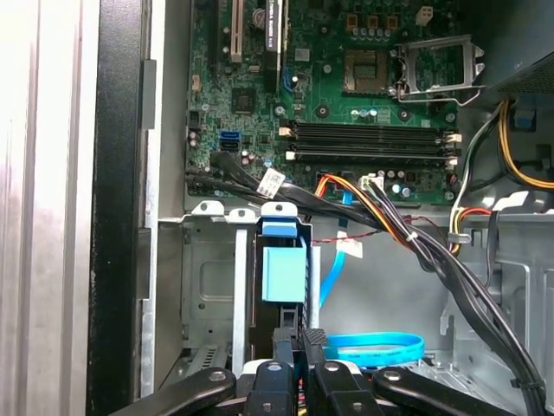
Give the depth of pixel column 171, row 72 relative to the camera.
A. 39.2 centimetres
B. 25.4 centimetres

B

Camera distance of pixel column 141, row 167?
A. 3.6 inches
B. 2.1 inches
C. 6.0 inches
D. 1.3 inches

C

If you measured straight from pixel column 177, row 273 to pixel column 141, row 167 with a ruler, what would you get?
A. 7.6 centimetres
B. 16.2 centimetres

B

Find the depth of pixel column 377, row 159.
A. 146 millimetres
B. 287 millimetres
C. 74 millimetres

B

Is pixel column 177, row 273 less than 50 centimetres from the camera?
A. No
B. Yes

B

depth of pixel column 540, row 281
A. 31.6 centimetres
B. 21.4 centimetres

B

